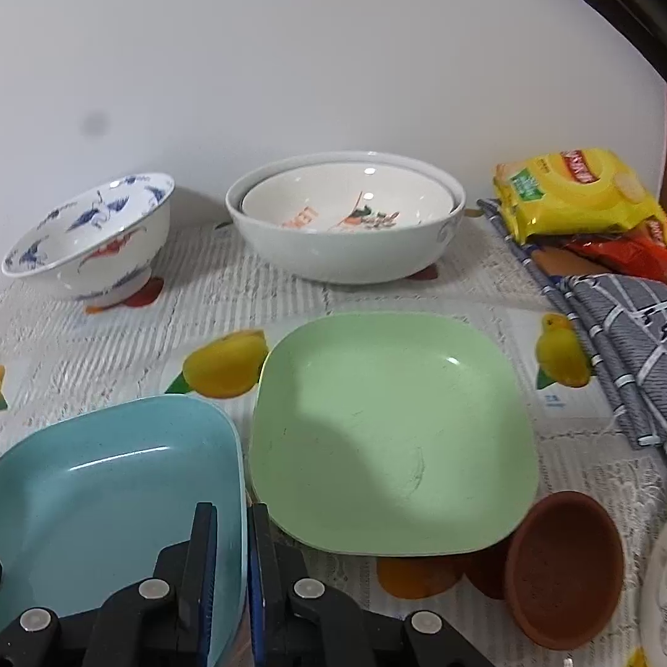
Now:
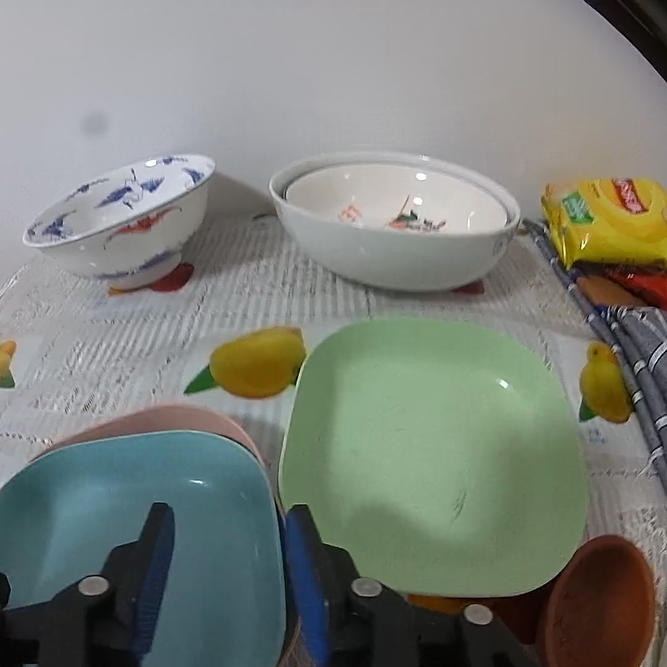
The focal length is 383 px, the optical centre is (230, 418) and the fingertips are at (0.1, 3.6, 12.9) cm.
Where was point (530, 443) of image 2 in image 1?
[483, 415]
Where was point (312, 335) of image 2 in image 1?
[274, 335]
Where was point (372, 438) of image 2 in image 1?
[333, 425]
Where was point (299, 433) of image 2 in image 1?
[265, 429]
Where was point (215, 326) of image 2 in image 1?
[186, 335]
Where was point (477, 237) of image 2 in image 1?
[422, 227]
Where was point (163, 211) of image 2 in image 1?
[129, 233]
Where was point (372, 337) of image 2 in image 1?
[329, 332]
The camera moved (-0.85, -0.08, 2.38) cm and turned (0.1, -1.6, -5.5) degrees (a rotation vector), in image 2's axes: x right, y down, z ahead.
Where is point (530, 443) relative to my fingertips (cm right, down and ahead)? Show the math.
Match in image 1: (483, 415)
Lens distortion: too large to triangulate
Depth by eye ≈ 16.0 cm
Right of the camera ≈ 16.3 cm
Down from the camera ≈ 1.3 cm
From the fingertips = (right, down, depth) - fingertips = (16.3, 1.3, 16.0) - (0.1, 3.6, 12.9) = (16.2, -2.3, 3.1) cm
Between the fingers? no
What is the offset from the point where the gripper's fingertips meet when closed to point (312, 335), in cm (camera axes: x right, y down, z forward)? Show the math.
Match in image 1: (274, 335)
Lens distortion: too large to triangulate
Depth by eye ≈ 22.8 cm
Right of the camera ≈ 5.1 cm
Down from the camera ≈ -5.1 cm
From the fingertips = (right, down, depth) - fingertips = (5.1, -5.1, 22.8) - (0.1, 3.6, 12.9) = (5.0, -8.7, 9.9) cm
Between the fingers? no
